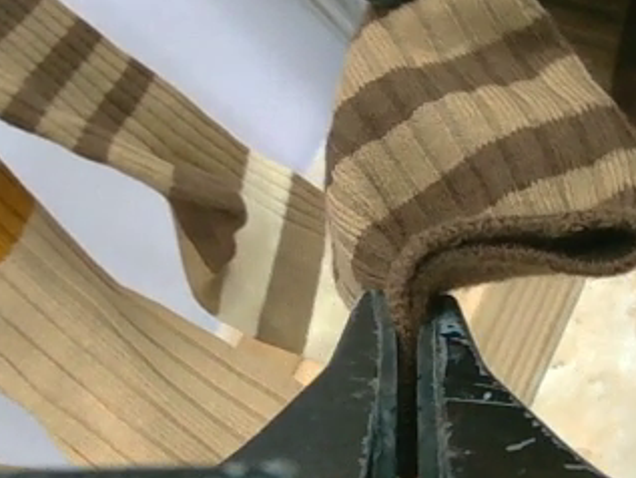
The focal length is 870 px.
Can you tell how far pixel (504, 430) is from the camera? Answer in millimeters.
88mm
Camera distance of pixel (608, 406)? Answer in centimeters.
37.2cm
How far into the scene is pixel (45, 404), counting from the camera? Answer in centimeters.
30.6cm
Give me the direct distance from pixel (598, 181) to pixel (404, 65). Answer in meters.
0.044m
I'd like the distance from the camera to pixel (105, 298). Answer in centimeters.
31.1cm
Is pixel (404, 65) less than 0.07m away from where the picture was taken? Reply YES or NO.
NO
